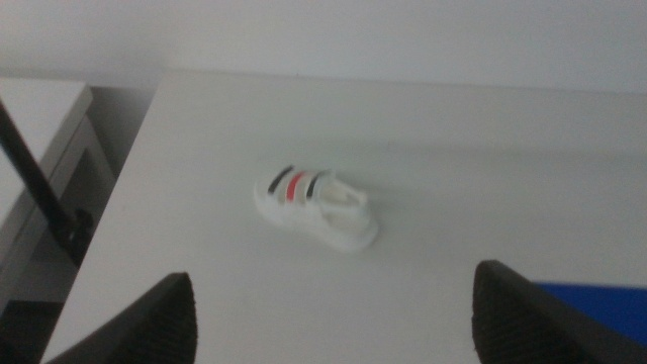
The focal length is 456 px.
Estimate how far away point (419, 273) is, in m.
0.414
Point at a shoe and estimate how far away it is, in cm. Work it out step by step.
Pixel: (316, 207)
Endpoints: (268, 184), (378, 228)
Size in pixels = sqrt((378 - 268)^2 + (228 - 184)^2) = 118 px
Physical size ≈ 11.3 cm
Depth = focal length * physical size / size in pixels = 456 * 11.3 / 118 = 43.7 cm
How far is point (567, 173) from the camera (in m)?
0.501
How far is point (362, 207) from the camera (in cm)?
41.8
